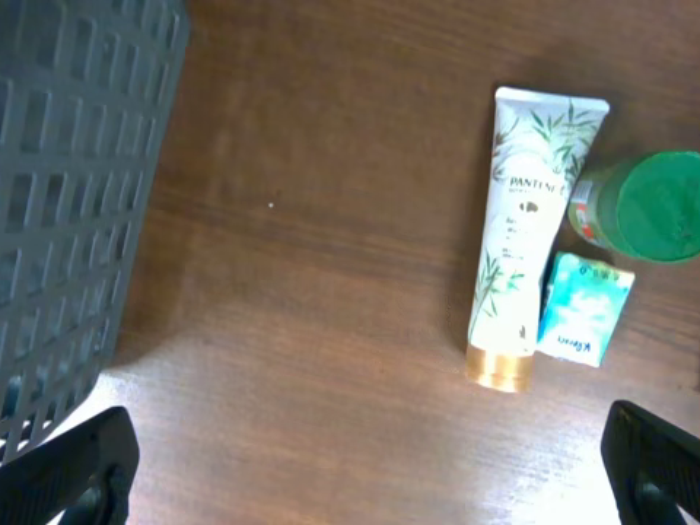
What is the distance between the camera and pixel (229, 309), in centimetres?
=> 38.7
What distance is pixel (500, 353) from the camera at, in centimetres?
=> 32.6
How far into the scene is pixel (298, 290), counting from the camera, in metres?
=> 0.380
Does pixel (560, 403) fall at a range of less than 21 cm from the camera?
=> no
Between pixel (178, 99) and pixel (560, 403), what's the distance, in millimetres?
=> 383
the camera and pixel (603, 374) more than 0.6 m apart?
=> no
